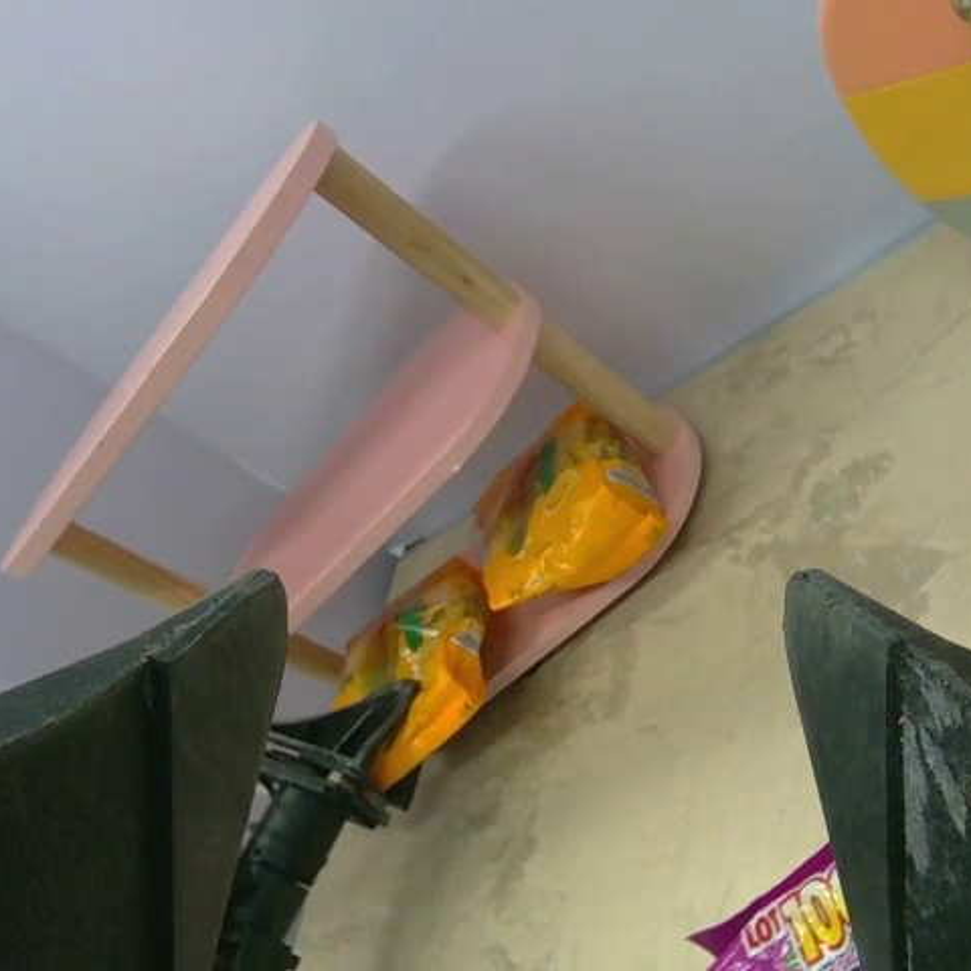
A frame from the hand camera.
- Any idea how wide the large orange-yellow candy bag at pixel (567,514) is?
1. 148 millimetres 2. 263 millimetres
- 1
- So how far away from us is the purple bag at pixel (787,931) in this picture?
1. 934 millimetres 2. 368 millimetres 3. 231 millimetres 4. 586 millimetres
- 2
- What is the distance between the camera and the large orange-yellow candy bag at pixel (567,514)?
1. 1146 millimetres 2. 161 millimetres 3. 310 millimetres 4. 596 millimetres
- 4
